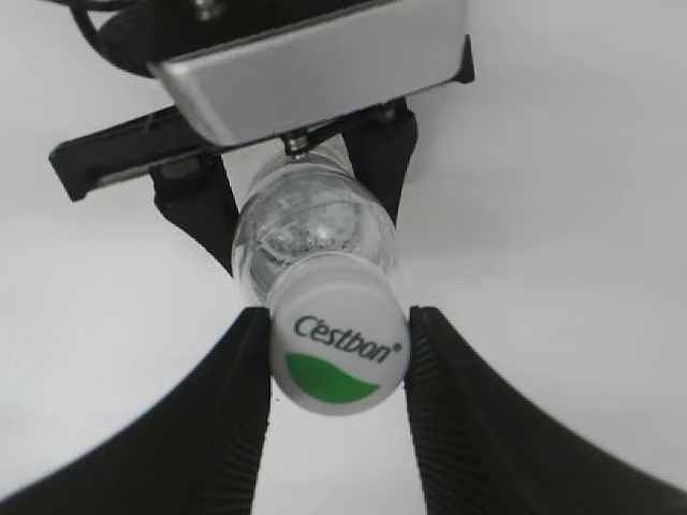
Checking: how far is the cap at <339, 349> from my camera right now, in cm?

Approximately 11.0 cm.

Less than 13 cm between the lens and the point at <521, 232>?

no

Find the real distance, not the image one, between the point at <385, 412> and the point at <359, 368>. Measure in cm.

About 22.7 cm, straight-line.

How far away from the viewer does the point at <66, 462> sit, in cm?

Roughly 30.4 cm from the viewpoint.

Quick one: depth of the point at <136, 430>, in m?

About 0.073 m from the camera.

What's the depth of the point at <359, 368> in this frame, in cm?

That's 11.1 cm.

